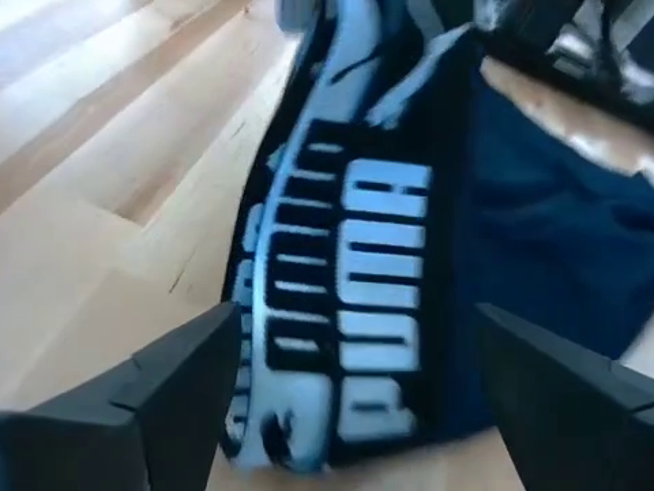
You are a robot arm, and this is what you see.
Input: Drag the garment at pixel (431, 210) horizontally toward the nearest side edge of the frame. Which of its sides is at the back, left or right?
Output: Left
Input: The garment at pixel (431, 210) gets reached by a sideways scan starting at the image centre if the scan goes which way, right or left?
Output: Right
